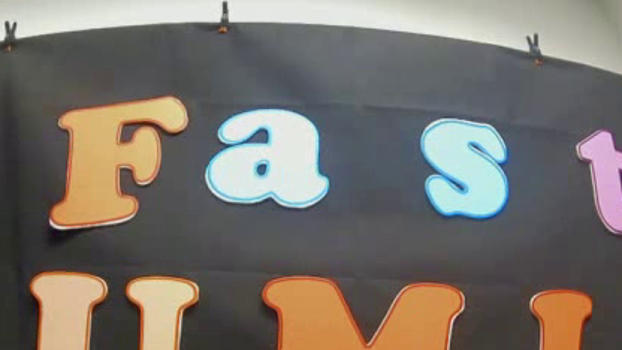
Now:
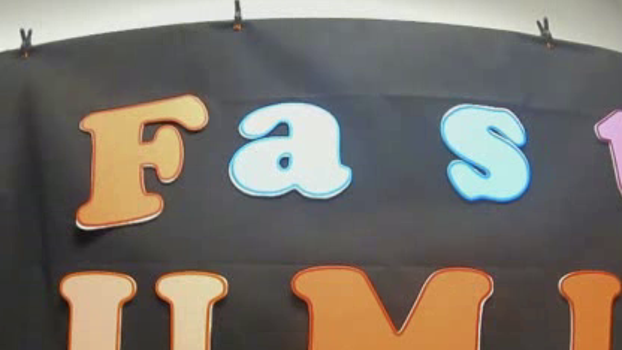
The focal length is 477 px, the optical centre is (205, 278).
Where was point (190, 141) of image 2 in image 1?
[168, 143]
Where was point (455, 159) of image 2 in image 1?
[433, 173]
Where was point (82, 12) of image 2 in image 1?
[69, 7]
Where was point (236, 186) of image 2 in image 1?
[213, 191]
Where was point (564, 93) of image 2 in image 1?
[549, 111]
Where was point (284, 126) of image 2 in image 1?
[264, 132]
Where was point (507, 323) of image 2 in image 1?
[476, 339]
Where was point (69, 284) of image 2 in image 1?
[40, 284]
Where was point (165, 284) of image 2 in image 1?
[136, 288]
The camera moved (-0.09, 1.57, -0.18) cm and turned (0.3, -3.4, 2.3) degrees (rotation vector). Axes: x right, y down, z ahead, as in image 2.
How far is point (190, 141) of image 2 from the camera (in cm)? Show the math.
Same point in image 1: (168, 143)
Lens distortion: too large to triangulate
Estimated depth ≈ 93.7 cm
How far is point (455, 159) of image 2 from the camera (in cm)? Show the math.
Same point in image 1: (433, 173)
Lens distortion: too large to triangulate
Estimated depth ≈ 78.0 cm
